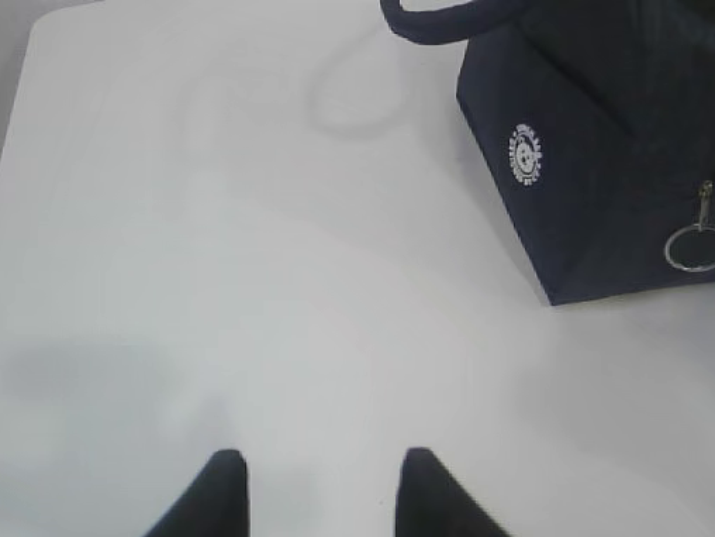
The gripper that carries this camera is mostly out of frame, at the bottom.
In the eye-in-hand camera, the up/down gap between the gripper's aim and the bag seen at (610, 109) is 5 cm up.
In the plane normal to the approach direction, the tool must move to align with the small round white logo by 11 cm right and 2 cm up.
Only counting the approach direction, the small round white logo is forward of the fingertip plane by 28 cm.
